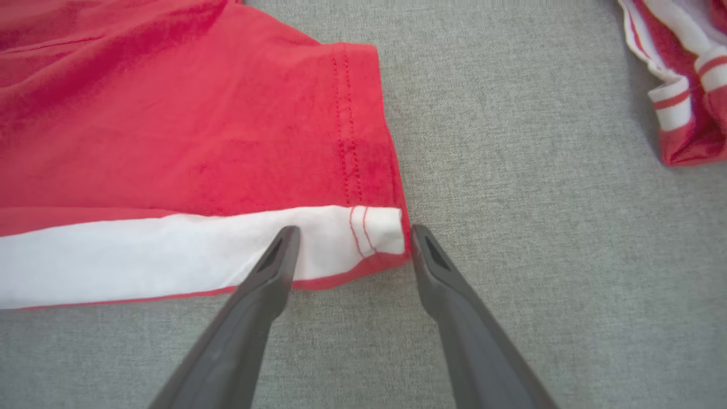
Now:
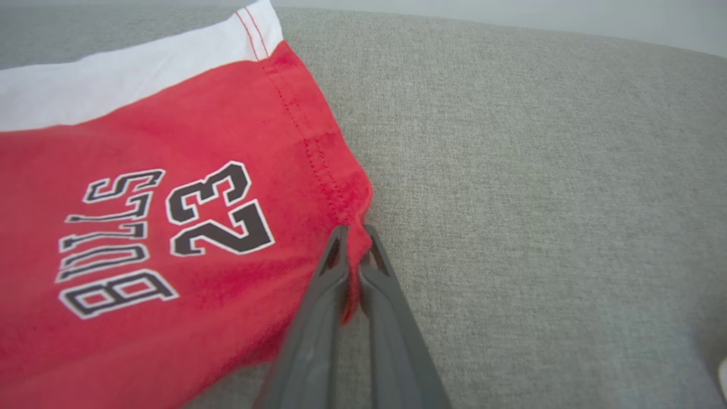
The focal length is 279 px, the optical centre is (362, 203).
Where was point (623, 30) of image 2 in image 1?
out of view
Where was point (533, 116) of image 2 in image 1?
out of view
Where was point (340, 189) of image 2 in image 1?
moved
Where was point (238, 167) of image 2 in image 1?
out of view
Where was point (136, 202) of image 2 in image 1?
out of view
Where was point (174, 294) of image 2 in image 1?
out of view
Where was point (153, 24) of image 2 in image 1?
out of view
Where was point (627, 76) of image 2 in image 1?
out of view
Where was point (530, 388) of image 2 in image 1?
out of view
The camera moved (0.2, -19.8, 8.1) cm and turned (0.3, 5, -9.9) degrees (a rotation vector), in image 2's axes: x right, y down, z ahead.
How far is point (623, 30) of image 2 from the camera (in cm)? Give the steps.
In image 1: out of view, so can't triangulate
Estimated depth ≈ 29.4 cm
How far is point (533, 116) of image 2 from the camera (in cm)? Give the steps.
In image 1: out of view, so can't triangulate
Estimated depth ≈ 13.7 cm
